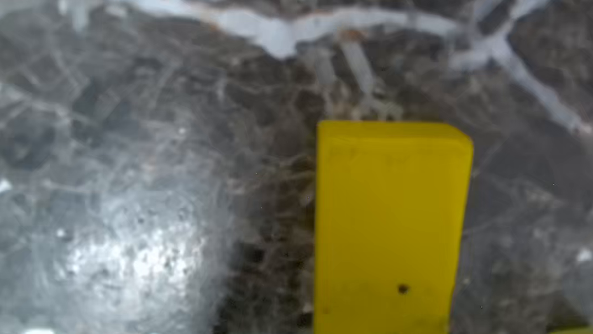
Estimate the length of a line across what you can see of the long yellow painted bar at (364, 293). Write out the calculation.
Actual span ≈ 2.8 cm
Endpoints: (315, 292), (451, 295)
Apparent span = sqrt((451 - 315)^2 + (295 - 292)^2) = 136 px
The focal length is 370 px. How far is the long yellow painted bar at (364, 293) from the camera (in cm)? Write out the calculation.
Distance from the camera = focal length * actual span / apparent span = 370 * 2.8 / 136 = 7.6 cm
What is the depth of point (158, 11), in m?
0.07
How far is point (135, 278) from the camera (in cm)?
8.9
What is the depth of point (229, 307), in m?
0.09
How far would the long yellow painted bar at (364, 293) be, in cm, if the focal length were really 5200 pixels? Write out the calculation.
Distance from the camera = focal length * actual span / apparent span = 5200 * 2.8 / 136 = 107.1 cm
